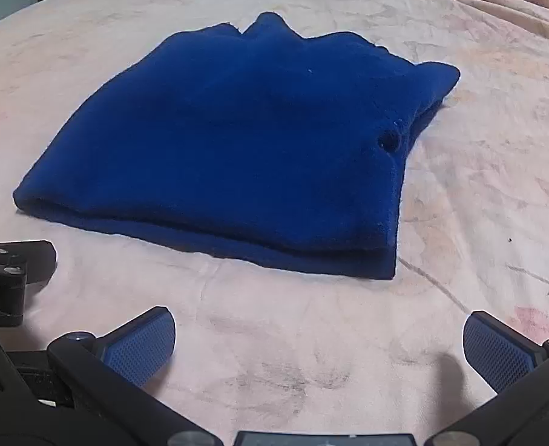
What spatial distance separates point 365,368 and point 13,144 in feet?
0.980

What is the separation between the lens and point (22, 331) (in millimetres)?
172

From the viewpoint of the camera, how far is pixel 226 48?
301 millimetres

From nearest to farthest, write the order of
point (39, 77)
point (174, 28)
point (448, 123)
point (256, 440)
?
1. point (256, 440)
2. point (448, 123)
3. point (39, 77)
4. point (174, 28)

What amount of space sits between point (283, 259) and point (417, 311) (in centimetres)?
6.2

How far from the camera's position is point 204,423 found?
14.2 centimetres

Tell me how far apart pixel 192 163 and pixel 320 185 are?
0.068 m

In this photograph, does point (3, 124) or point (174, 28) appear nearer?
point (3, 124)

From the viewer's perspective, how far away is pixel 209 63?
0.946 feet

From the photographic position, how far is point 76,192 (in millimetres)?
220

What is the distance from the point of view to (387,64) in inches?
11.46

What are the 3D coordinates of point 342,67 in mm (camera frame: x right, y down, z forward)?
(44, -103, 286)

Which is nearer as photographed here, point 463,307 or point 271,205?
point 463,307

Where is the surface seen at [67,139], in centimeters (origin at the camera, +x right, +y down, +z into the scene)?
(-12.2, -4.7, 24.2)

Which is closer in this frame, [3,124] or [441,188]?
[441,188]

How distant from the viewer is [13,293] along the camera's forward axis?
0.470 feet

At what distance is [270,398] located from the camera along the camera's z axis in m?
0.149

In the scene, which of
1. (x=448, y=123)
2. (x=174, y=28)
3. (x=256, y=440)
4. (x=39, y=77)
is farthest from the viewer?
(x=174, y=28)

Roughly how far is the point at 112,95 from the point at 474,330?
246 millimetres

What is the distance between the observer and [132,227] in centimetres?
21.6

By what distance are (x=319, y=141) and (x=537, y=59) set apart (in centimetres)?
34.1

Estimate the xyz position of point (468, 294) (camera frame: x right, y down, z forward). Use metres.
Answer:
(0.082, 0.031, 0.179)

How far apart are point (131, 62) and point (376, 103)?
0.289 meters
